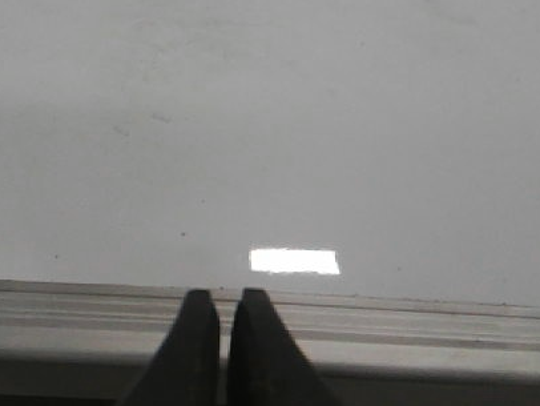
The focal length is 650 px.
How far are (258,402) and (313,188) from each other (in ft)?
0.367

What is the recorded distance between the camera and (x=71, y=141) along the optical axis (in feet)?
0.605

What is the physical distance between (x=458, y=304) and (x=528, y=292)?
2.0 cm

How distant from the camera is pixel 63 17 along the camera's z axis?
0.184m

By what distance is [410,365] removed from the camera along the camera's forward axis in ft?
0.592

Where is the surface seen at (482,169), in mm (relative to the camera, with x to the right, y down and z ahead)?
(60, -10, 191)

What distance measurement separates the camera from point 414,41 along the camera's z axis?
0.622 ft

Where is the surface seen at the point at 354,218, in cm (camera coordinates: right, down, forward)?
(2.4, 0.4, 18.9)

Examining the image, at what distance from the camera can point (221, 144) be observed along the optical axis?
7.36 inches

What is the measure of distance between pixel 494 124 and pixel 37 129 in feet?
0.427

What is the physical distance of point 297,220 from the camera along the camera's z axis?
0.188 meters

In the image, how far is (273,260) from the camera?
18.8cm

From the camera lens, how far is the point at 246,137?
0.187 m

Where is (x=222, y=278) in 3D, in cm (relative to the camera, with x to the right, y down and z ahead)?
(-1.3, 2.1, 18.7)

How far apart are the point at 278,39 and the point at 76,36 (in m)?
0.059

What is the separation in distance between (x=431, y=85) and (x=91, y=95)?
98mm

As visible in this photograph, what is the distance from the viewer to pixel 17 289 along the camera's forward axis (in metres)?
0.181

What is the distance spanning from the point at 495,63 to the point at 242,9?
74 millimetres
